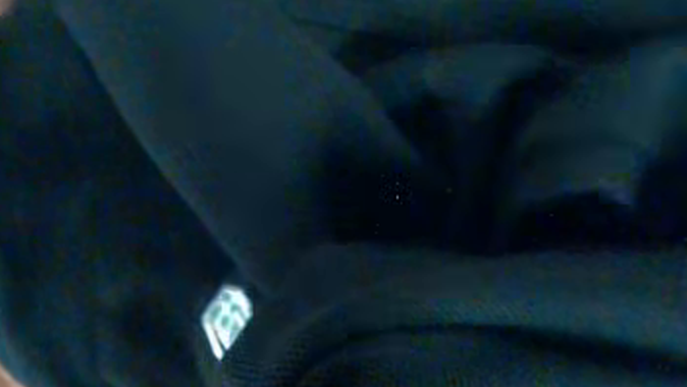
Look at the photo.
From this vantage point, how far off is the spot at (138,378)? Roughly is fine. about 185 mm
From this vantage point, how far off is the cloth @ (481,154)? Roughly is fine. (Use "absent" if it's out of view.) about 174 mm
